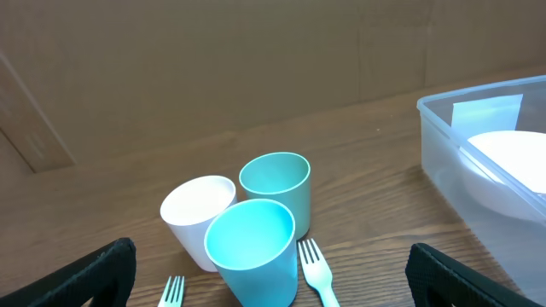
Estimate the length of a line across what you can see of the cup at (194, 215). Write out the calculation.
Physical size ≈ 7.8 cm
Endpoints: (185, 249), (206, 176)
Size in pixels = sqrt((206 - 185)^2 + (249 - 176)^2) = 76 px
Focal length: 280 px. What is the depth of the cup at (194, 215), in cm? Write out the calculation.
Depth = focal length * physical size / size in pixels = 280 * 7.8 / 76 = 28.7 cm
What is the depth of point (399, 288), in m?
0.245
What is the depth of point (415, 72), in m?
0.594
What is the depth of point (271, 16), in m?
0.511
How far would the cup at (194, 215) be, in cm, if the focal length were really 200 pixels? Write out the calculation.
Depth = focal length * physical size / size in pixels = 200 * 7.8 / 76 = 20.5 cm
